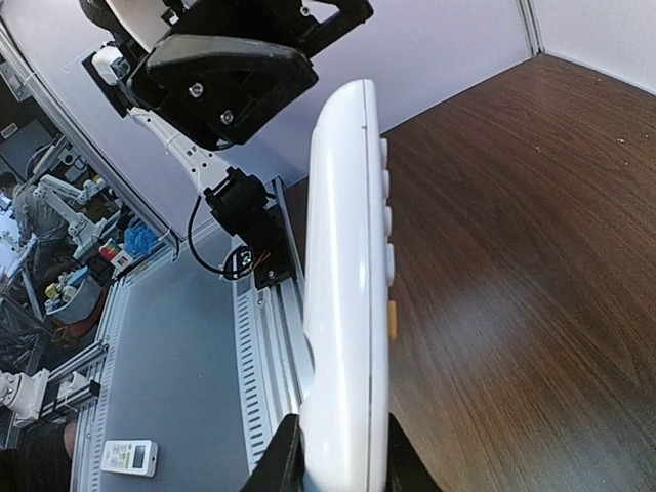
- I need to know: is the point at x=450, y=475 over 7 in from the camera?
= yep
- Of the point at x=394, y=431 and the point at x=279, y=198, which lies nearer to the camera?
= point at x=394, y=431
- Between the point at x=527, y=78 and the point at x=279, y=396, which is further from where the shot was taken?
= point at x=527, y=78
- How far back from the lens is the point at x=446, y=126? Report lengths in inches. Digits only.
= 23.8
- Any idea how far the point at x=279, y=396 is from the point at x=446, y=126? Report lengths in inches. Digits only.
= 21.0
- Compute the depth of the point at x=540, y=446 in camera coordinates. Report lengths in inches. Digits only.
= 9.0
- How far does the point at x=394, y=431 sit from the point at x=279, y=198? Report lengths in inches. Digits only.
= 25.3
